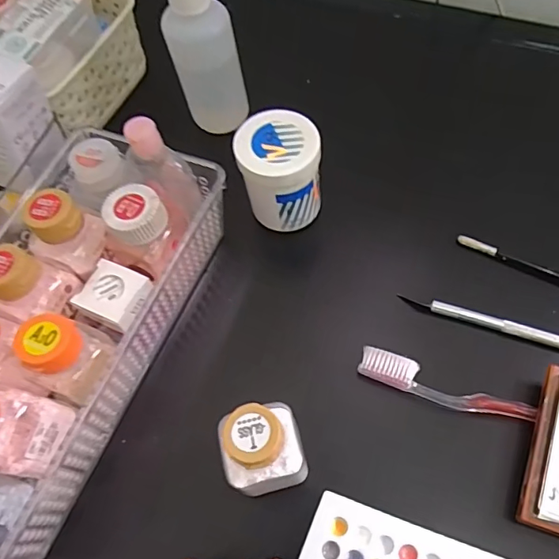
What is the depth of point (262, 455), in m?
0.254
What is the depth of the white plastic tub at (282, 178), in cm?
34.8
